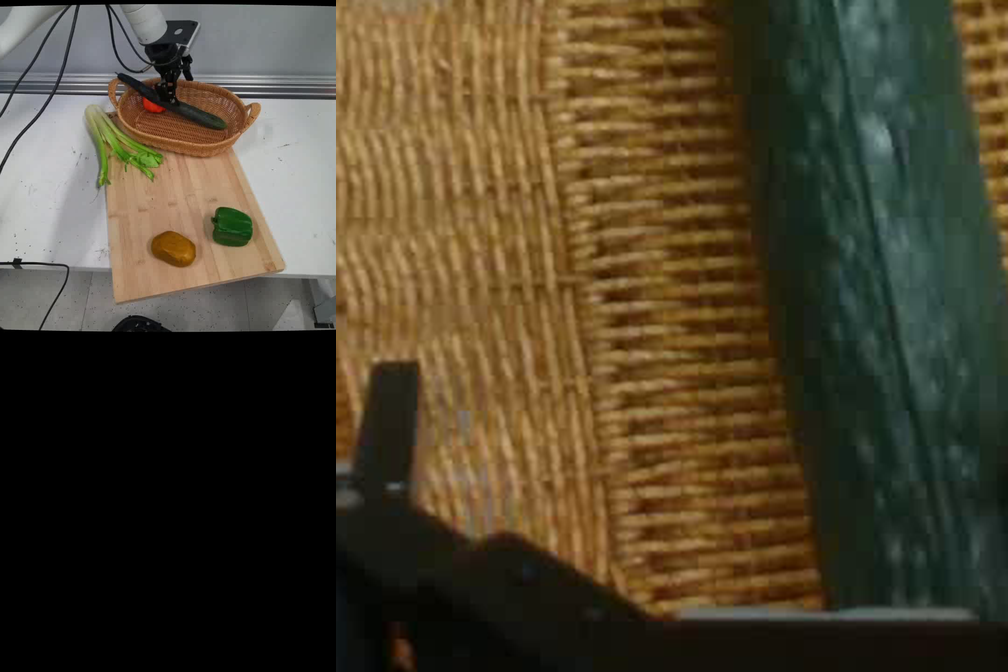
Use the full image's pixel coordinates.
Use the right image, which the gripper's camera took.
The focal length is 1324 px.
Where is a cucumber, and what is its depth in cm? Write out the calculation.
Position in the image: (862, 143)
Opposite edges: (754, 165), (977, 127)
Size in pixels = √((977 - 754)² + (165 - 127)²) = 226 px
Real size ≈ 3.9 cm
Distance from the camera = focal length · real size / size in pixels = 1324 · 3.9 / 226 = 22.8 cm
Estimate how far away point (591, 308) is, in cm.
28.0
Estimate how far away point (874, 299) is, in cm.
22.0
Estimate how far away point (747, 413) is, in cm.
27.3
